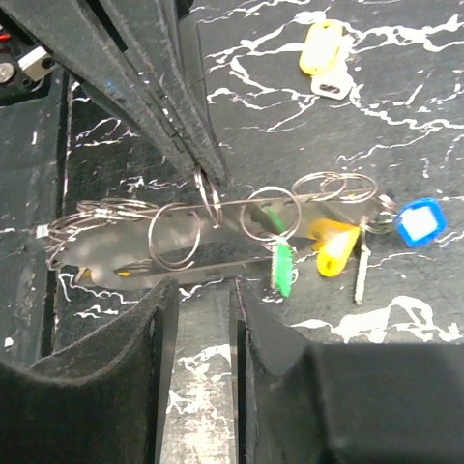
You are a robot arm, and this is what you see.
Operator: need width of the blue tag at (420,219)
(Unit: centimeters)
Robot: 2.6 centimeters.
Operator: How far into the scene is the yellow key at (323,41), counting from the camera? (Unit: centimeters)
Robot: 28.7 centimeters.
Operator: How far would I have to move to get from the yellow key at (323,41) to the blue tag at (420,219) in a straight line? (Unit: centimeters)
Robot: 14.3 centimeters.
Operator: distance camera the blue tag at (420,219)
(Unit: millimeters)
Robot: 231 millimeters.
